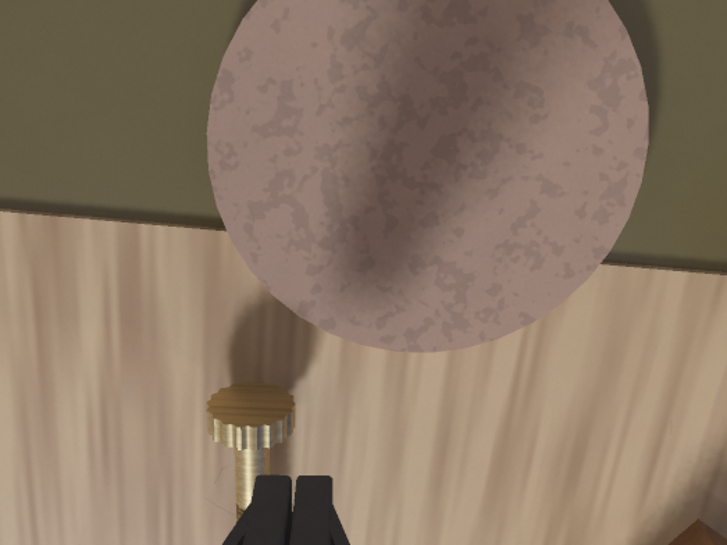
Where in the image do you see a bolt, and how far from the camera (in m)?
(250, 428), 0.157 m

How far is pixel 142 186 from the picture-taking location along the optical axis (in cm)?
15.9

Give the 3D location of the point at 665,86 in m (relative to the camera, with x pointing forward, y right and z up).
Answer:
(0.152, 0.059, 0.036)

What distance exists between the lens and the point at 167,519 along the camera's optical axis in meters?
0.188

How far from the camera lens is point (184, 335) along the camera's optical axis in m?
0.170

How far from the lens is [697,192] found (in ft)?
0.524

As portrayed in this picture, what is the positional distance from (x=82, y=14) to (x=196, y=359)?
7.5 centimetres

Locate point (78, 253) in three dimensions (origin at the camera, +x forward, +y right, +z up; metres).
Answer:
(0.163, -0.061, 0.004)

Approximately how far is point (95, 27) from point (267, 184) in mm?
44

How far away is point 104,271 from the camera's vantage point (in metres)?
0.164

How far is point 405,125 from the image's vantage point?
14.9 cm

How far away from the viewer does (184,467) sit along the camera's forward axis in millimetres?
183

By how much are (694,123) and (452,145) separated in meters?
0.049

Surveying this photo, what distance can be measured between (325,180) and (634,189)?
6.1 centimetres

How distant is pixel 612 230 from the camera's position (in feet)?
0.514

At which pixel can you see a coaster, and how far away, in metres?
(427,143), 0.150 metres
